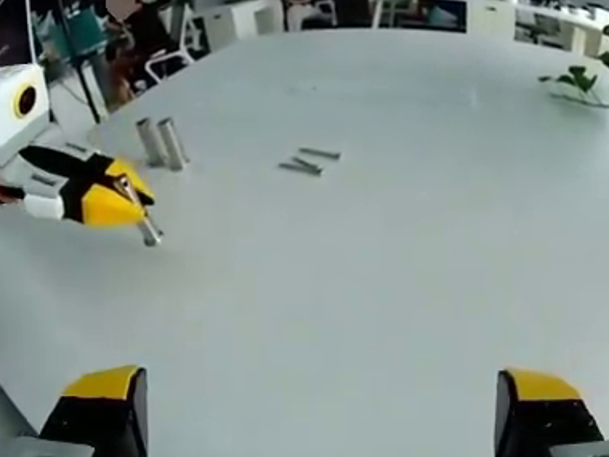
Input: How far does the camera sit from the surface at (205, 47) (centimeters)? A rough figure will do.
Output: Around 331 cm.
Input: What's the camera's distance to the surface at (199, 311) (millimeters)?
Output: Somewhere near 238 mm.
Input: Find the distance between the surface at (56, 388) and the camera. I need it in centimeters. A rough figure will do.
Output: Roughly 19 cm.
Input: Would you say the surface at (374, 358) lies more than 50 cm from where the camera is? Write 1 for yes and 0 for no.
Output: 0
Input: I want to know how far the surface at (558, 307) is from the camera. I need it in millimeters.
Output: Maybe 190 mm.
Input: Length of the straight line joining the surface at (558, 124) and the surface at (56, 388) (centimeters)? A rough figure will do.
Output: I get 65 cm.
